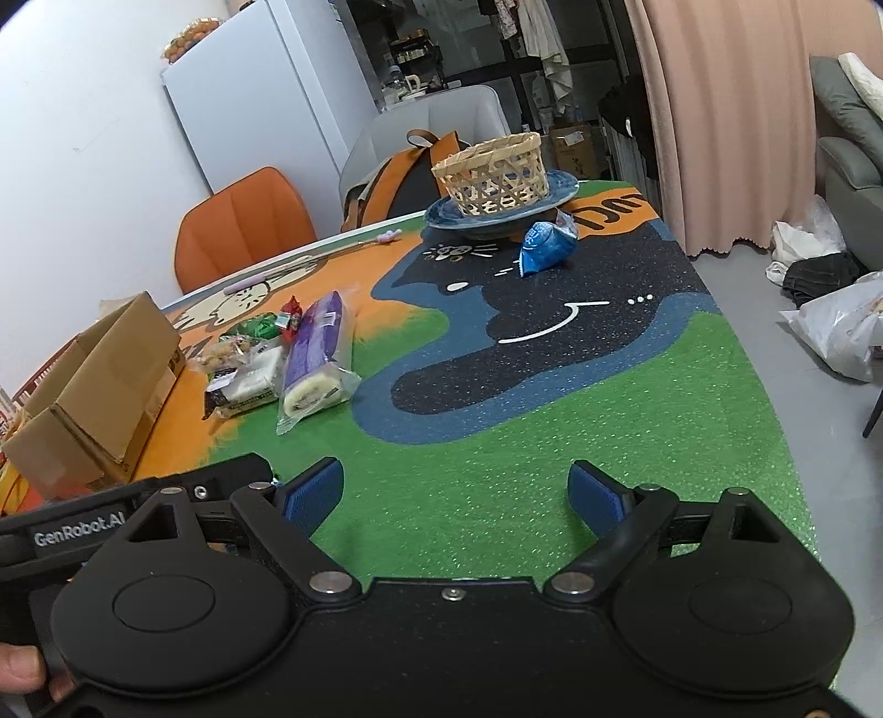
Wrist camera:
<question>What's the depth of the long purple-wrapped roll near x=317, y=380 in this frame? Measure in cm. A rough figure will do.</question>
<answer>25 cm.</answer>
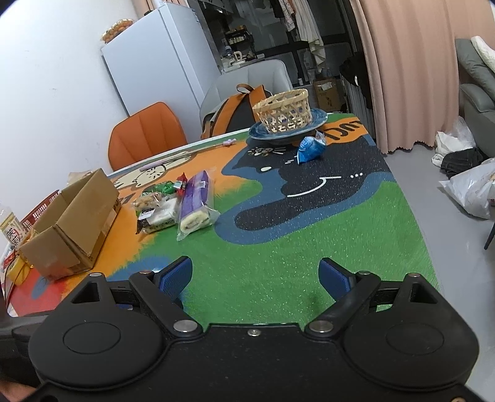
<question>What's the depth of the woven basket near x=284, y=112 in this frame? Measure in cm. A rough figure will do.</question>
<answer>39 cm.</answer>
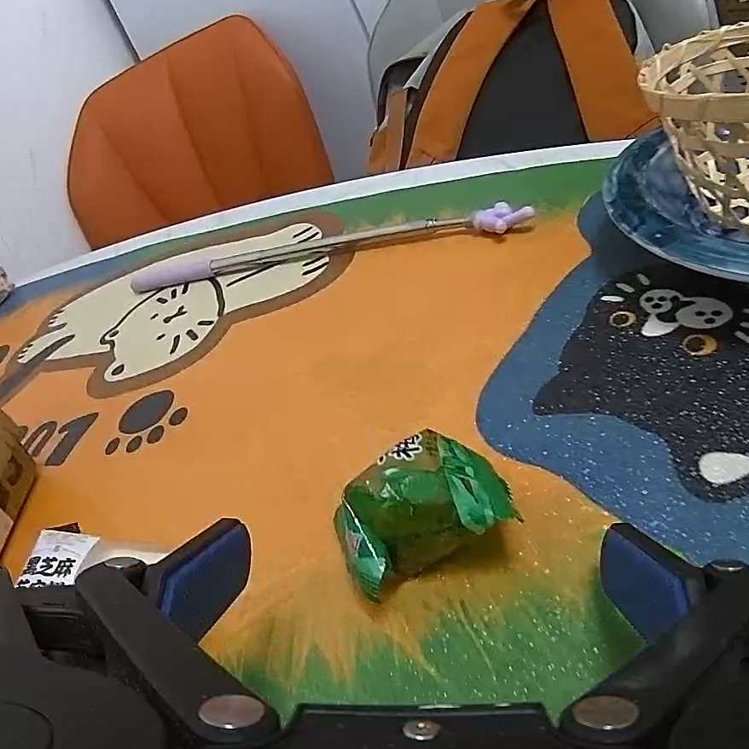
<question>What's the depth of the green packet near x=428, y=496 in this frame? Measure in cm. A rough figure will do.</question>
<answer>17 cm.</answer>
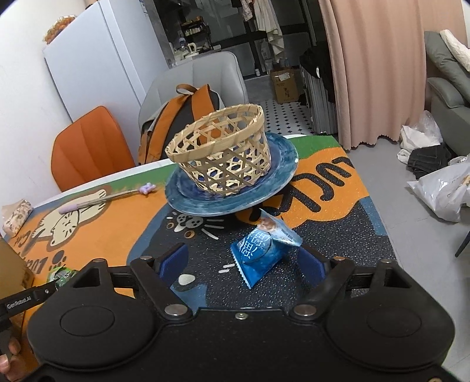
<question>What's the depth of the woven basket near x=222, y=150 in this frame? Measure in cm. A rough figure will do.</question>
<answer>19 cm.</answer>
